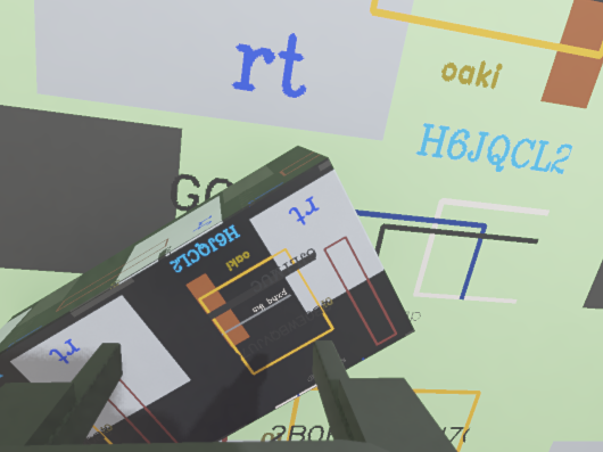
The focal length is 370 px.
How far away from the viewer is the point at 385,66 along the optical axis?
0.671 ft

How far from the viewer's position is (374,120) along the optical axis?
21.2 centimetres

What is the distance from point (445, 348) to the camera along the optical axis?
0.27 m

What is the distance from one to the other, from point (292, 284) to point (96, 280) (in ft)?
0.31

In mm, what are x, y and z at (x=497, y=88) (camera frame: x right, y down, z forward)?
(107, -76, 223)

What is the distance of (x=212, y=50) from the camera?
0.18 m

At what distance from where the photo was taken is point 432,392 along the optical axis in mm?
280

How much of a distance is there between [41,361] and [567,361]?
34.2cm

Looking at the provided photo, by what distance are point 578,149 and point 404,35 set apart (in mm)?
132

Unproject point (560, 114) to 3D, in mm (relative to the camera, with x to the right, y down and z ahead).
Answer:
(147, -64, 237)

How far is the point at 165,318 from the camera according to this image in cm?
15.6

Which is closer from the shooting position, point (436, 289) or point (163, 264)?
point (163, 264)

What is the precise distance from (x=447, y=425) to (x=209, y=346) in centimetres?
21.8

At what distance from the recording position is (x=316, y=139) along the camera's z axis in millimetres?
207

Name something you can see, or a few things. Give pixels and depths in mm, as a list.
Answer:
- box (211,311): 160 mm

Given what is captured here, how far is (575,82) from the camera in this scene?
0.765ft
